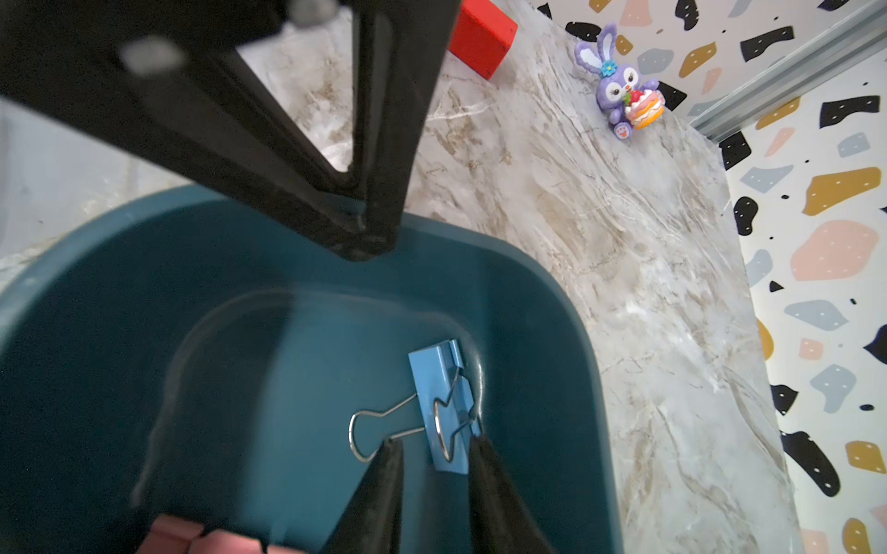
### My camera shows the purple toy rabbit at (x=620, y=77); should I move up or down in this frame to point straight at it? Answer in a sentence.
From the wrist cam's viewpoint, getting the tool on the purple toy rabbit at (x=620, y=77) means going up.

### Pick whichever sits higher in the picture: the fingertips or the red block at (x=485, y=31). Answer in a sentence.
In the picture, the red block at (x=485, y=31) appears higher than the fingertips.

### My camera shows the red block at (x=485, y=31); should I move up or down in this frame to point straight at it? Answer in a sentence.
From the wrist cam's viewpoint, getting the tool on the red block at (x=485, y=31) means going up.

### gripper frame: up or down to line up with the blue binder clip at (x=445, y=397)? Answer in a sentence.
For pointing at the blue binder clip at (x=445, y=397), the required vertical shift in the end effector's frame is down.

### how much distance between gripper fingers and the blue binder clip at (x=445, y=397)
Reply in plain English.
Distance from the fingertips to the blue binder clip at (x=445, y=397): 0.046 m.

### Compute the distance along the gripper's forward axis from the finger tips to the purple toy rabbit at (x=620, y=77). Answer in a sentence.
Looking down the gripper's axis, the fingertips are behind the purple toy rabbit at (x=620, y=77) by 0.266 m.

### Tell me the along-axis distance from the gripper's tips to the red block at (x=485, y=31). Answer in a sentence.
The approach-axis offset between the TCP and the red block at (x=485, y=31) is 0.202 m.

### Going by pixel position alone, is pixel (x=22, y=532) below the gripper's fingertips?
Yes.

